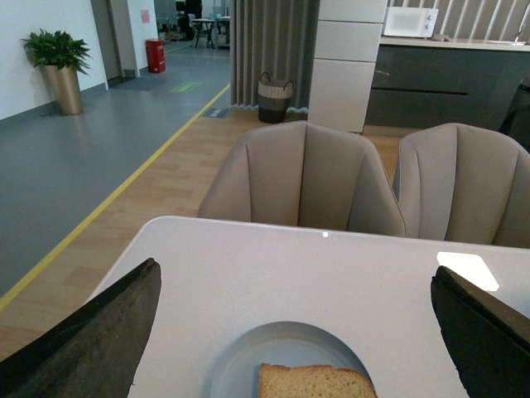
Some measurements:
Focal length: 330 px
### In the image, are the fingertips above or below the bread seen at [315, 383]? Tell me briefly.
In the image, the fingertips are above the bread seen at [315, 383].

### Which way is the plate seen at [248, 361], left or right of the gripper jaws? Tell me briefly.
Left!

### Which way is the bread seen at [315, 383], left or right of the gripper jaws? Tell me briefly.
Right!

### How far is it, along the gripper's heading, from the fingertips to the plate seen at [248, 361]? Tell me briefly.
About 20.4 cm along the axis.

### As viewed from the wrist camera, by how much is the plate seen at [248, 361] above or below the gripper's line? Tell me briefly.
34.1 cm down.

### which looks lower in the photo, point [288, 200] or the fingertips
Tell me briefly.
In the photo, the fingertips appear lower than point [288, 200].

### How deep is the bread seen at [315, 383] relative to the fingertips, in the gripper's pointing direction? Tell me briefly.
15.7 cm in the pointing direction.

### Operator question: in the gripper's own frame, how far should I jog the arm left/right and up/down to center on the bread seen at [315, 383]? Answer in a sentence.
You'd move 5.3 cm right and 31.6 cm down.

